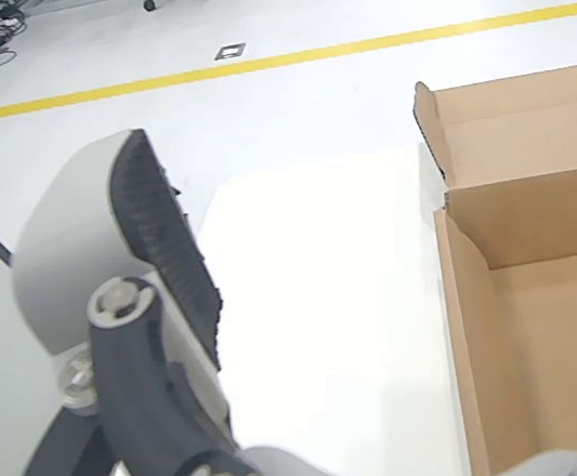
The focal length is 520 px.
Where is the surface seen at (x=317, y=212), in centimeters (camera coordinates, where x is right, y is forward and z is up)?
(2.5, 45.8, 2.2)

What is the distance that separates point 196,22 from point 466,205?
277.1 centimetres

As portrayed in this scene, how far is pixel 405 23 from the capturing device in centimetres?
214.3

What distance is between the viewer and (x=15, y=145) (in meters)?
2.446

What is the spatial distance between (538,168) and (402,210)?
0.135 m

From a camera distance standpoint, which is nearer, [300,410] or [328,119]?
[300,410]

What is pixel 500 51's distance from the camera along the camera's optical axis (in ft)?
5.853

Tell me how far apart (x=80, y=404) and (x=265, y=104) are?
6.626 ft

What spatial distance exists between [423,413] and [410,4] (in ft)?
7.534

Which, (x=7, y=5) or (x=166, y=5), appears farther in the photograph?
(x=7, y=5)

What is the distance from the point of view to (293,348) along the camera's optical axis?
378 mm

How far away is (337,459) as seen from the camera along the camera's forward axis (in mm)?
318

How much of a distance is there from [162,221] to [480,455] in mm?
177

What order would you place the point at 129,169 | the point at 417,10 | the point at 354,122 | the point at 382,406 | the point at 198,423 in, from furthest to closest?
the point at 417,10, the point at 354,122, the point at 382,406, the point at 129,169, the point at 198,423

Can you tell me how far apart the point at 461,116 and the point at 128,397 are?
1.649 ft

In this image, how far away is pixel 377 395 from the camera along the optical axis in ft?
1.100

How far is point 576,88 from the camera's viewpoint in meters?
0.481

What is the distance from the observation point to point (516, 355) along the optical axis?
0.303 metres

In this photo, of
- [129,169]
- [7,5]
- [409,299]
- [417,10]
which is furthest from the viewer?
[7,5]

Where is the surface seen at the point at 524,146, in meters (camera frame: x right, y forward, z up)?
(0.177, 0.365, 0.067)

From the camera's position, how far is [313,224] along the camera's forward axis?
451 millimetres

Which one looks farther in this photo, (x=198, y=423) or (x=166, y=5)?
(x=166, y=5)

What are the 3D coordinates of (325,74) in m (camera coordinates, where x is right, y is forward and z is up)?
(0.136, 2.052, 0.656)
